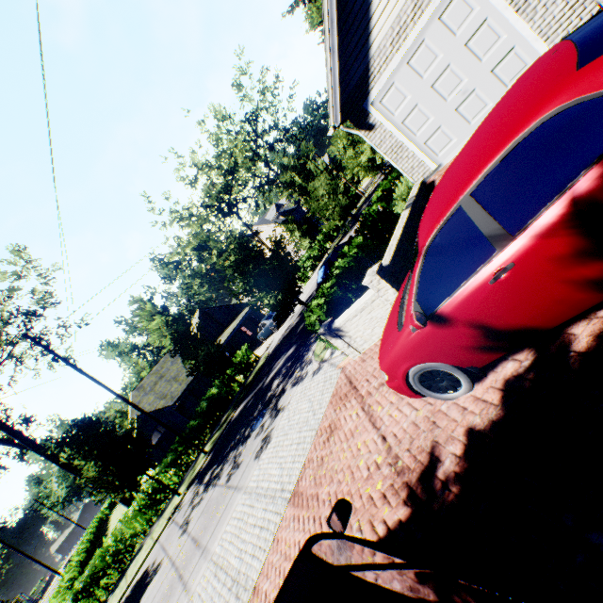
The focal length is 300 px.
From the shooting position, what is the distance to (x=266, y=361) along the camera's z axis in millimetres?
22125

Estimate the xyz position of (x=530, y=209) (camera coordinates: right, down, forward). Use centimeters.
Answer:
(169, -68, 222)

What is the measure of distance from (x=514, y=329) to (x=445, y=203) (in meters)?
1.32

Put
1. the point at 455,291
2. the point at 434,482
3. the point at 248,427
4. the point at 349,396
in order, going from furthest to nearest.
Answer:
the point at 248,427 → the point at 349,396 → the point at 434,482 → the point at 455,291

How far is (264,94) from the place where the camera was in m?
35.2

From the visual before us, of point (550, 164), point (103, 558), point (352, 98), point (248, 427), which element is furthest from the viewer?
point (103, 558)

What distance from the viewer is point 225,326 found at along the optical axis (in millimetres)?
36250

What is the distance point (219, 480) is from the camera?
12.8 m

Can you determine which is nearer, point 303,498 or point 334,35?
point 303,498

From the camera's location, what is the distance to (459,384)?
11.6 feet

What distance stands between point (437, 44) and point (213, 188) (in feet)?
76.5

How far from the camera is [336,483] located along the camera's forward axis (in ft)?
17.6

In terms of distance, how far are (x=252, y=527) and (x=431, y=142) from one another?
11.9 m

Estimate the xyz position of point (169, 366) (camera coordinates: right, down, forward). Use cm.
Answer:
(-1519, 741, 3459)

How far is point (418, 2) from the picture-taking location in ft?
24.1

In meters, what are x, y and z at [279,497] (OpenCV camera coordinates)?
(-0.55, 4.89, 7.50)

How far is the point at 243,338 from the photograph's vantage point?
121 ft

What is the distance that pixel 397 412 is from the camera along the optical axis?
4.88 m

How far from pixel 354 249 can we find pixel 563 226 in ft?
32.8

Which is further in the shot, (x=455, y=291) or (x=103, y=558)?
(x=103, y=558)

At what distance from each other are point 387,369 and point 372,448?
180cm

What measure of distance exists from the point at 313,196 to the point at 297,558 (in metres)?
17.1

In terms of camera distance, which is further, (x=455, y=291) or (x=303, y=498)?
(x=303, y=498)
